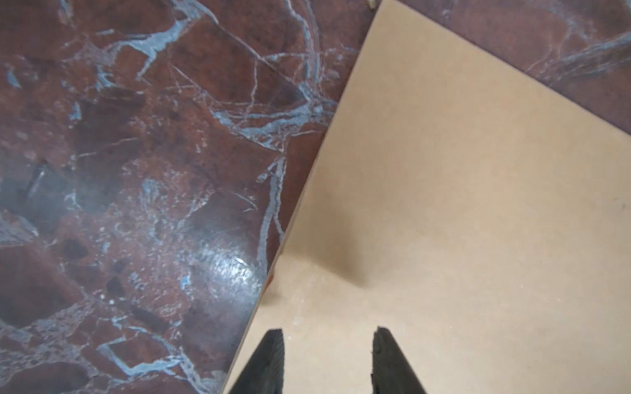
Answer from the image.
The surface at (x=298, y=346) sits 12.1 centimetres from the camera.
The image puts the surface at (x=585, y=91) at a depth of 10.1 centimetres.
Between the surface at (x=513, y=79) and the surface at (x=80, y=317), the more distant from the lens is the surface at (x=80, y=317).
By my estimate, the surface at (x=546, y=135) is 10.3 centimetres from the camera.
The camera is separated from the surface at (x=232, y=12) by 9.3 centimetres.
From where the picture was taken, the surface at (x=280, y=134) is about 10.2 centimetres away.
